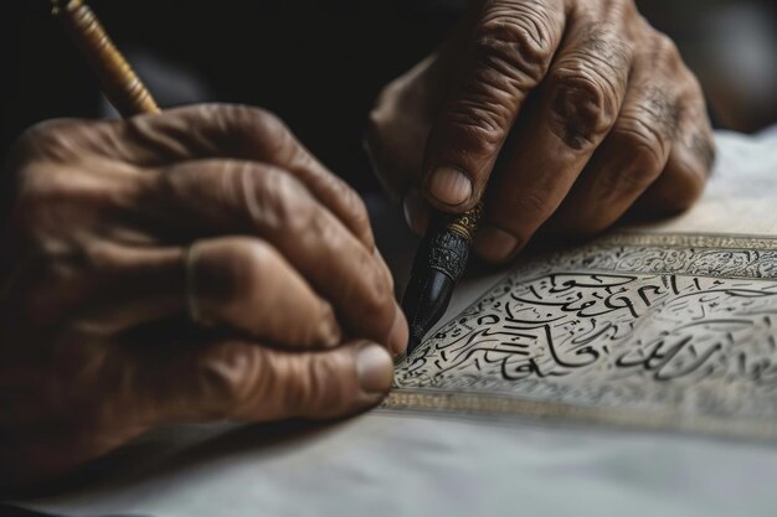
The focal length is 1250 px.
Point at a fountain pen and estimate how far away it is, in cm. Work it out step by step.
Pixel: (437, 270)
Endpoints: (407, 353), (478, 203)
Apparent span = √((478 − 407)² + (353 − 203)²) = 166 px
Actual span ≈ 4.6 cm
Depth = focal length × actual span / apparent span = 1250 × 4.6 / 166 = 34.6 cm
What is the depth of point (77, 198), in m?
0.278
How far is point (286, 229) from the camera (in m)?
0.280
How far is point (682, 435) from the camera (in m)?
0.268
